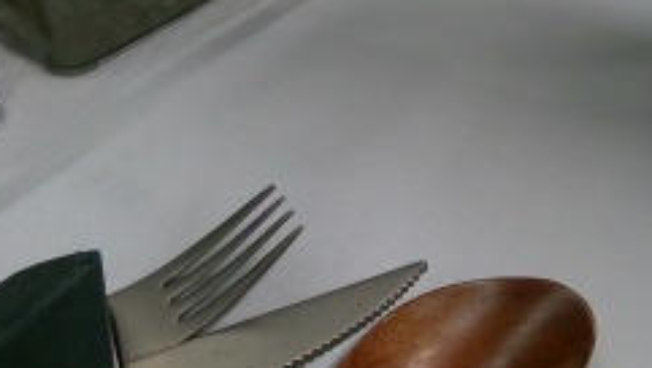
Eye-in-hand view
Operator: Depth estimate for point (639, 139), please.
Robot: 23.4 centimeters
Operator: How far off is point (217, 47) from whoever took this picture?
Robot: 24.6 centimeters
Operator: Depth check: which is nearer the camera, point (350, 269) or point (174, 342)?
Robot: point (174, 342)
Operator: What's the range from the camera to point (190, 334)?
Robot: 14.6 centimeters
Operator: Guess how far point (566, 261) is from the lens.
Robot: 18.1 centimeters
